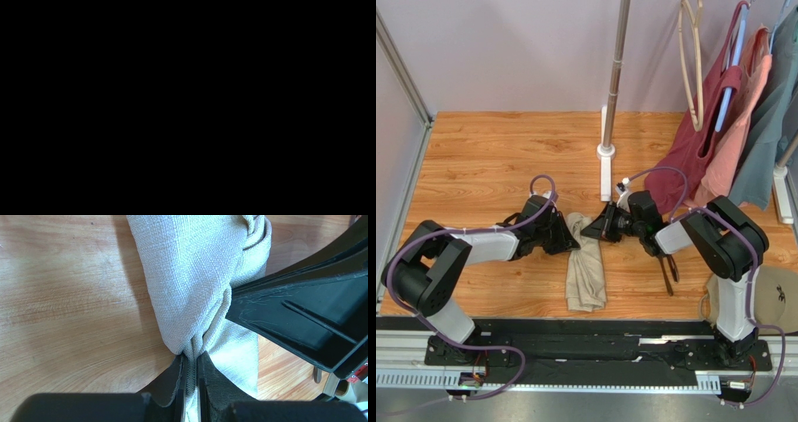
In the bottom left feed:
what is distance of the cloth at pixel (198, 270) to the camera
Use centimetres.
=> 11.4 cm
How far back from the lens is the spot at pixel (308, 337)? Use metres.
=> 0.132 m
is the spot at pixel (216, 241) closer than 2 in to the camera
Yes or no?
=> no
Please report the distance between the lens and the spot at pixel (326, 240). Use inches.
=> 8.5 in
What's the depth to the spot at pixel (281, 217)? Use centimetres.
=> 16.7 cm
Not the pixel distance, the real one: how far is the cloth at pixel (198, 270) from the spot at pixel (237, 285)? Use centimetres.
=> 3.0 cm
